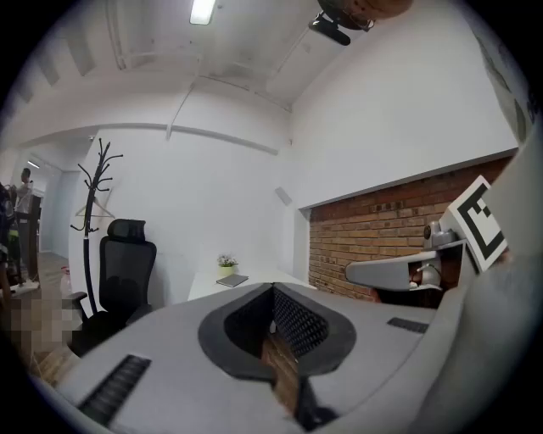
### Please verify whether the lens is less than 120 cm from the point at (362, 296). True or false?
True.

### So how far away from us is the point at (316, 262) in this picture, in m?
Approximately 1.281 m.

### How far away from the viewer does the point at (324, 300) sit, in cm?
Approximately 6.9 cm.

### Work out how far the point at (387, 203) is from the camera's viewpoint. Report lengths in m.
Approximately 0.734 m.

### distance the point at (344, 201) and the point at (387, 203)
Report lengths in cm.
Approximately 37.9 cm.

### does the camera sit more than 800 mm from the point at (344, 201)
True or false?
True.

